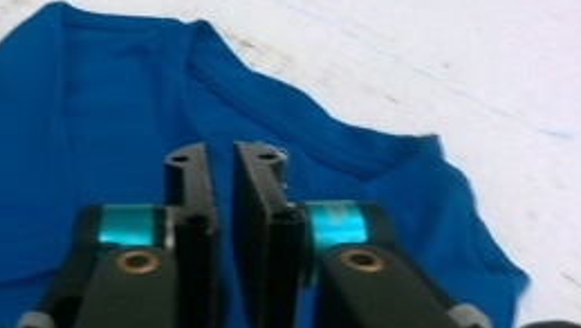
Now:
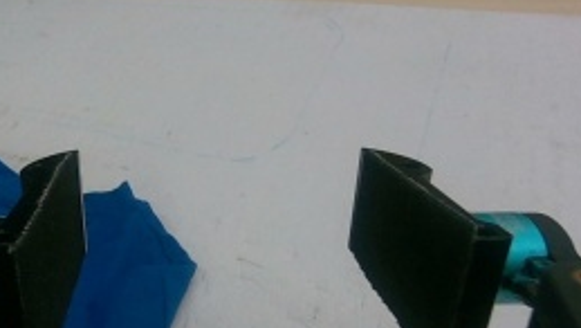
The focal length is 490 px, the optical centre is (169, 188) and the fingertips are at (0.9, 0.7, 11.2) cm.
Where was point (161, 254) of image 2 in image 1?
[473, 248]
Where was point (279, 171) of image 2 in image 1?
out of view
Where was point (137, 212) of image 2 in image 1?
[457, 184]
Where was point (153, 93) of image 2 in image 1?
out of view
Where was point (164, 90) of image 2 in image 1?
out of view
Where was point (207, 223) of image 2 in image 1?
[517, 214]
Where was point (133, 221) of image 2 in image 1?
[457, 198]
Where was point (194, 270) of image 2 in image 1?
[524, 285]
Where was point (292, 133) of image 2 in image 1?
out of view
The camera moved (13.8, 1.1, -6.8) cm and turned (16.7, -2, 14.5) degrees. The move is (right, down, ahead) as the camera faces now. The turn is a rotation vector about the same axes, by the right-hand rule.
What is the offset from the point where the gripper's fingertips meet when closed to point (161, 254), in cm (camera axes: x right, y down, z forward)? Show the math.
In image 1: (473, 248)
Lens distortion: small
Corrected for the turn = (473, 248) rotated by (-16.7, 2, -14.5) degrees = (541, 314)
Disparity in x = 541 - 161 = 380 px
Pixels from centre = 541 - 169 = 372 px
Depth = (focal length * move right - pixels from centre * move ahead) / disparity = (490 * 13.8 - 372 * (-6.8)) / 380 = (6762 - (-2529.6)) / 380 = 9291.6 / 380 = 24.5 cm
Right of the camera = (x - centre x) * depth / focal length = (161 - 169) * 24.5 / 490 = -0.4 cm
Down from the camera = (y - centre y) * depth / focal length = (254 - 188) * 24.5 / 490 = 3.3 cm
From the fingertips = (right, down, depth) - fingertips = (-0.4, 3.3, 24.5) - (0.9, 0.7, 11.2) = (-1.3, 2.6, 13.3) cm
Between the fingers? no
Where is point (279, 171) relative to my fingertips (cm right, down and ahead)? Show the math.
In image 1: out of view, so can't triangulate
Depth by eye ~ 27.6 cm
Right of the camera = (x - centre x) * depth / focal length = (279 - 169) * 27.6 / 490 = 6.2 cm
Down from the camera = (y - centre y) * depth / focal length = (171 - 188) * 27.6 / 490 = -1.0 cm
From the fingertips = (right, down, depth) - fingertips = (6.2, -1.0, 27.6) - (0.9, 0.7, 11.2) = (5.3, -1.7, 16.4) cm
Between the fingers? no
